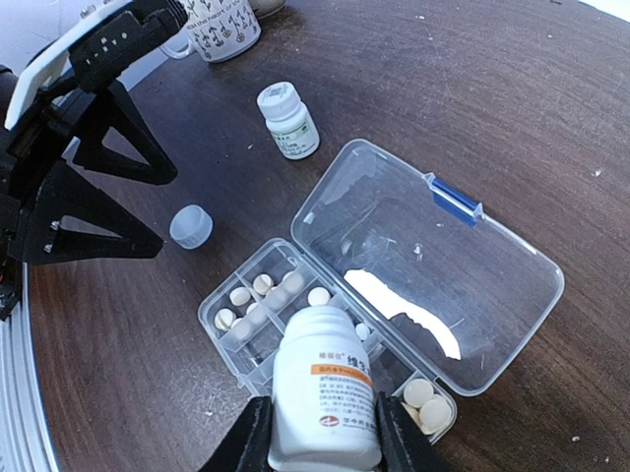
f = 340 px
Estimate how far the white bottle at (325, 422) lies from the small bottle at (289, 123) in the physical scene. Use metres.
0.176 metres

Is the small bottle at (289, 123) more than 0.04 metres in width? Write 1 for yes and 0 for no.
0

Can I get the width of the white cap at (191, 225) (metres)?
0.028 metres

